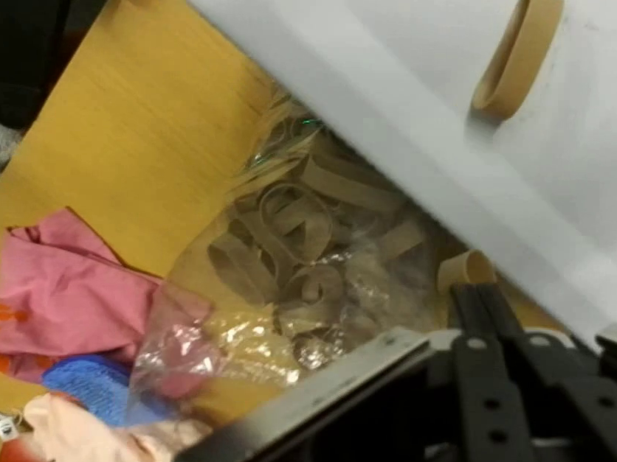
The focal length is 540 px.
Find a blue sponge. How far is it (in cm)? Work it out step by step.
Pixel: (86, 376)
Edges: (59, 361), (158, 421)
Span in pixels = sqrt((158 - 59)^2 + (421 - 361)^2) = 116 px
Actual span: about 11.1 cm
Distance from the camera = focal length * actual span / span in pixels = 540 * 11.1 / 116 = 51.7 cm
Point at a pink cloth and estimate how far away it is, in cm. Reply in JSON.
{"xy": [73, 299], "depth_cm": 49.2}
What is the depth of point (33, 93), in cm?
41.8
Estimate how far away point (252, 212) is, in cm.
29.3
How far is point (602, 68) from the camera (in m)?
0.22
